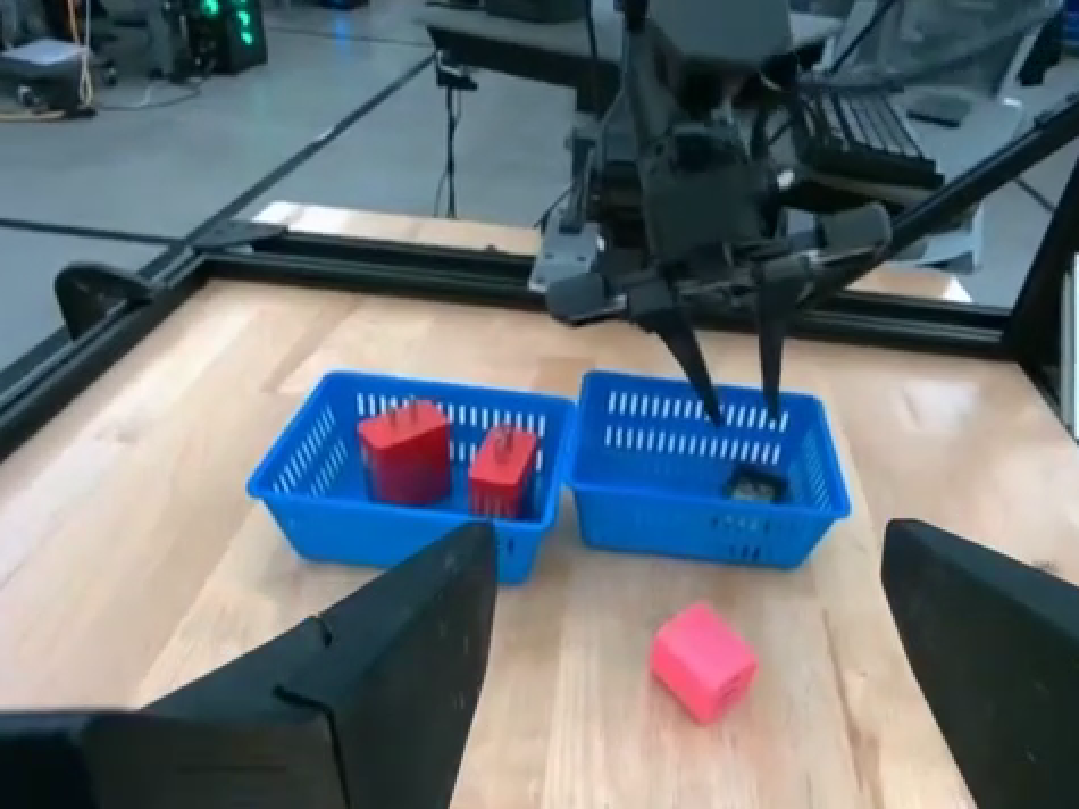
**I'd like to know the width of the block at (700, 660). (in millimetres) A rough figure will do.**
Around 47 millimeters, I'd say.

**what is distance of the block at (700, 660) to the camera
(in millimetres) A rough figure will do.**
Looks like 335 millimeters.

